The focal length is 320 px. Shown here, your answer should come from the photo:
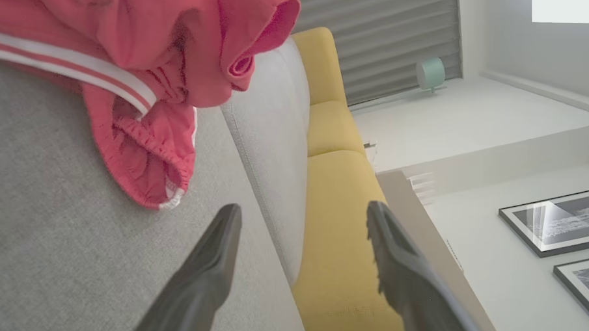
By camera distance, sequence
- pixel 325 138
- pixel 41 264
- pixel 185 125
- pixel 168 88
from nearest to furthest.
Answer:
pixel 41 264 → pixel 168 88 → pixel 185 125 → pixel 325 138

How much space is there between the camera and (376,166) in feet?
7.19

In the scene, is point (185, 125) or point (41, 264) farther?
point (185, 125)

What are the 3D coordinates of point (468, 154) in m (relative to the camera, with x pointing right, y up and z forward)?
(1.129, 0.072, 2.036)

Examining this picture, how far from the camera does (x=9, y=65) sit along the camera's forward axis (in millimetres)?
167

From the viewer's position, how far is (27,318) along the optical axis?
0.486 feet

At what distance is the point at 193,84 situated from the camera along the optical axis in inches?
8.43

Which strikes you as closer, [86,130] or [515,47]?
[86,130]

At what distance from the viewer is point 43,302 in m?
0.16

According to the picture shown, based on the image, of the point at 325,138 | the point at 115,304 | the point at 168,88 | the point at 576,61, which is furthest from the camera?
the point at 576,61

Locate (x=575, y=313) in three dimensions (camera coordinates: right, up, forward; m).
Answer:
(1.132, -0.594, 1.177)

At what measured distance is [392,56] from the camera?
3.59 meters

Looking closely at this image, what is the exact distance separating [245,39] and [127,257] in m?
0.16

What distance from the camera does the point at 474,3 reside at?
3.33 metres

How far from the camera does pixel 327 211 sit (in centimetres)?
125.3

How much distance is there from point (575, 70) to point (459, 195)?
1408 mm

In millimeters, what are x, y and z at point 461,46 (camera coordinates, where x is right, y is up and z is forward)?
(1835, 1309, 3491)

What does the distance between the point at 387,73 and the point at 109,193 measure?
3.80 m

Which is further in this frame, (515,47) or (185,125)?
(515,47)

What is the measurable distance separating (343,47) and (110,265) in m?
3.69

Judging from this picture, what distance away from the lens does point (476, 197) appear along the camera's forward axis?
2.04m

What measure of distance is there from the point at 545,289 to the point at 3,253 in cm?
177.7

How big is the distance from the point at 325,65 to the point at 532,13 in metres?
1.81
